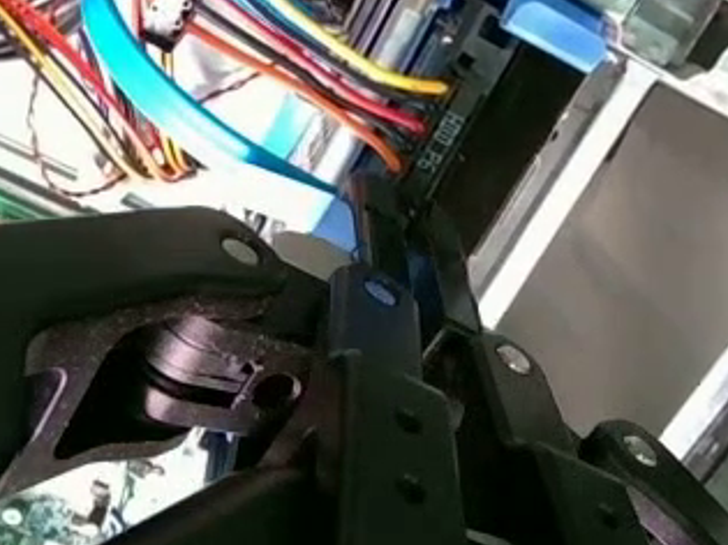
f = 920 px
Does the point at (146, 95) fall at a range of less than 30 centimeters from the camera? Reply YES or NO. YES
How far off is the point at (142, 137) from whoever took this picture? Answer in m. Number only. 0.235
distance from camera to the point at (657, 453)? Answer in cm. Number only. 12.4
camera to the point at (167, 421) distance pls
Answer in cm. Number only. 10.6
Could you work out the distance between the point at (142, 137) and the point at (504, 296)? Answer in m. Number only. 0.112
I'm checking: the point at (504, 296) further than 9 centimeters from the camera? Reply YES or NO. YES
